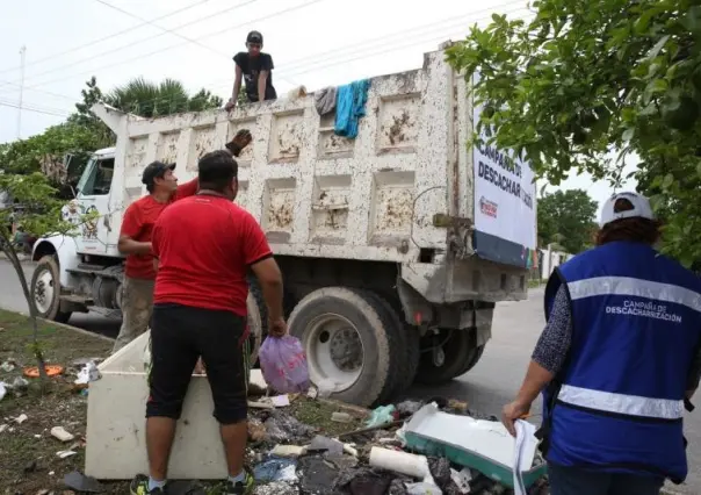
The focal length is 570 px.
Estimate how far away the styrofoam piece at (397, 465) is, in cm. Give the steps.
Opposite edges: (368, 454), (430, 471)
Real span ≈ 36.5 cm
Apparent span = √((430 − 368)² + (471 − 454)²) = 64 px
Depth = focal length × real span ÷ apparent span = 570 × 36.5 ÷ 64 = 325.1 cm
